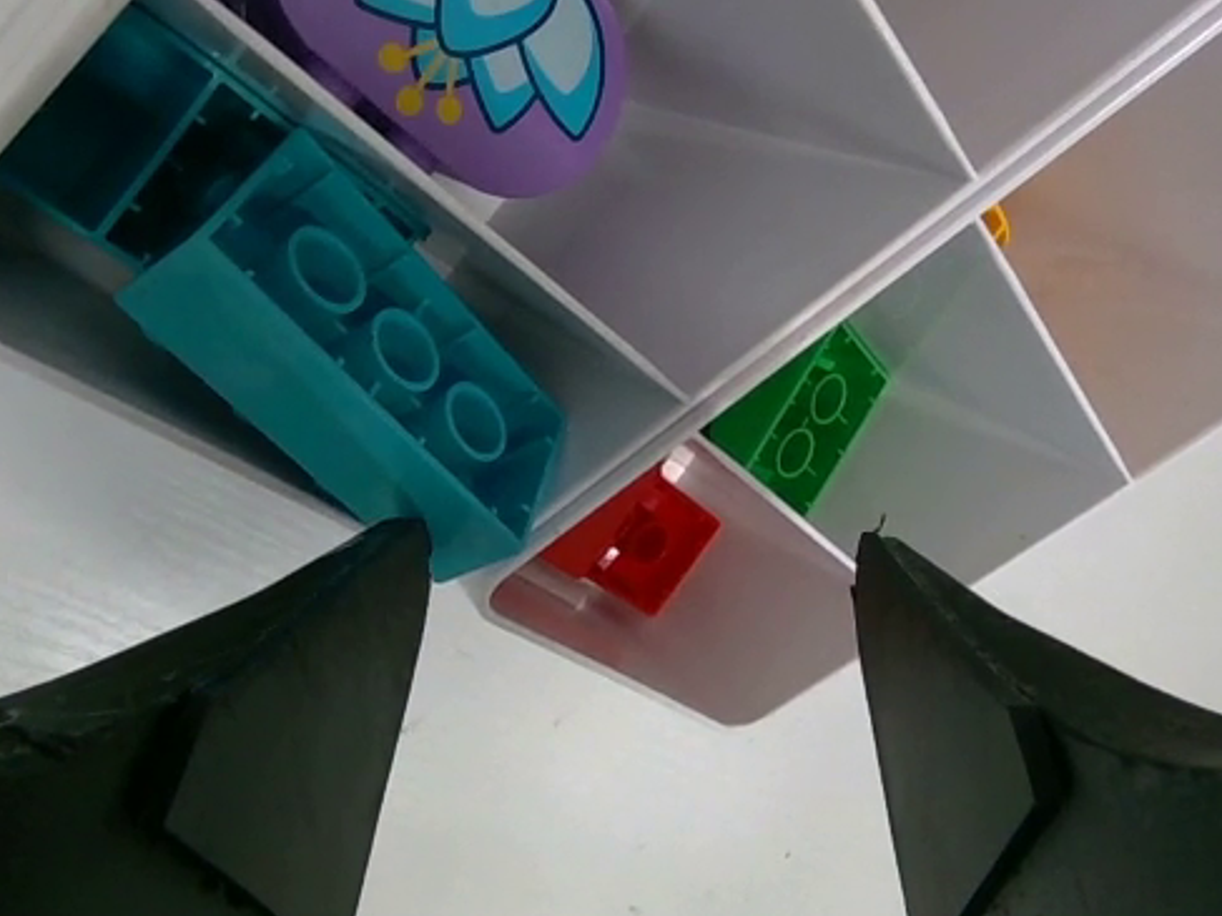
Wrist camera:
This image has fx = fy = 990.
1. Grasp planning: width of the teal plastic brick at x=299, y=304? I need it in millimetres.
about 33 millimetres
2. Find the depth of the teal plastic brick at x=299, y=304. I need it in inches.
about 5.1 inches
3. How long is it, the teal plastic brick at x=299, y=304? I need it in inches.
about 2.5 inches
